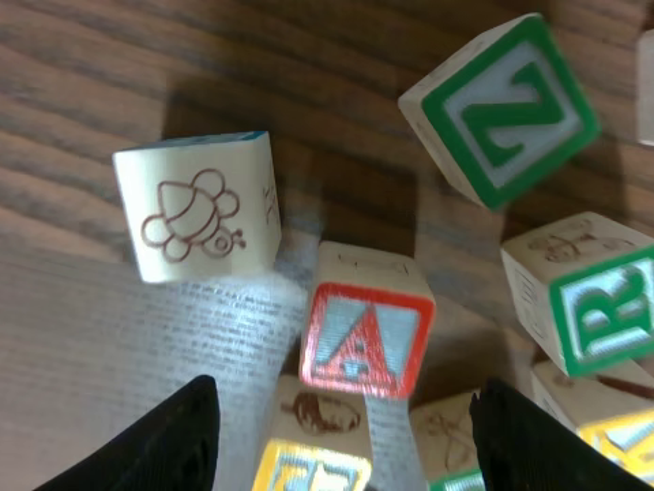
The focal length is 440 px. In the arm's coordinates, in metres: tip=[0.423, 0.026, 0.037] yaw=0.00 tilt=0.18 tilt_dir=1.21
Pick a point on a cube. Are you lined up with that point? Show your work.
Cube: at (318, 435)
Going straight down, the gripper lands at: (335, 365)
Gap right in the picture ≈ -0.004 m
Gap up in the picture ≈ -0.025 m
Picture right, in the arm's axes = (cos(yaw), sin(yaw)) = (cos(0.00), sin(0.00)) = (1.000, 0.000)
Picture up, in the arm's axes = (-sin(yaw), cos(yaw)) = (0.000, 1.000)
Move = gap right × picture right + gap up × picture up = -0.004 × (1.000, 0.000) + (-0.025) × (0.000, 1.000) = (-0.004, -0.025) m
Target = tip + move = (0.423, 0.026) + (-0.004, -0.025) = (0.419, 0.001) m
Length of the move = √((-0.004)² + (-0.025)²) = 0.025 m
Lined up (within 0.02 m)? 0.025 ≥ 0.02, so no
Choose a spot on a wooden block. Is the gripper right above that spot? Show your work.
Wooden block: at (372, 300)
Going straight down, the gripper lands at: (335, 365)
Gap right in the picture ≈ 0.009 m
Gap up in the picture ≈ 0.018 m
Picture right, in the arm's axes = (cos(yaw), sin(yaw)) = (cos(0.00), sin(0.00)) = (1.000, 0.000)
Picture up, in the arm's axes = (-sin(yaw), cos(yaw)) = (0.000, 1.000)
Move = gap right × picture right + gap up × picture up = 0.009 × (1.000, 0.000) + 0.018 × (0.000, 1.000) = (0.009, 0.018) m
Target = tip + move = (0.423, 0.026) + (0.009, 0.018) = (0.432, 0.044) m
Length of the move = √(0.009² + 0.018²) = 0.02012 m
Lined up (within 0.02 m)? 0.02012 ≥ 0.02, so no
